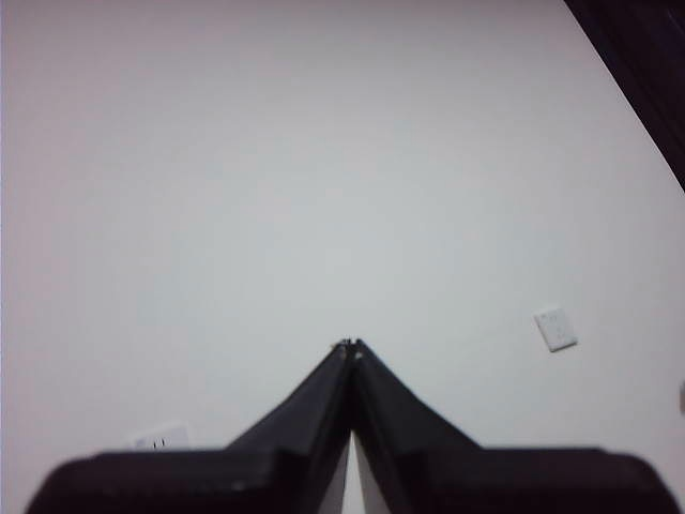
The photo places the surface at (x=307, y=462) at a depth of three inches.
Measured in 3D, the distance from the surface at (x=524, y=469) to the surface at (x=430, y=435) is one inch.
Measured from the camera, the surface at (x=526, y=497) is two inches away.
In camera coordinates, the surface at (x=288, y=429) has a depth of three inches.
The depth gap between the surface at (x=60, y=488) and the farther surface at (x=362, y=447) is two inches.
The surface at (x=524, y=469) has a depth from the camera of two inches.
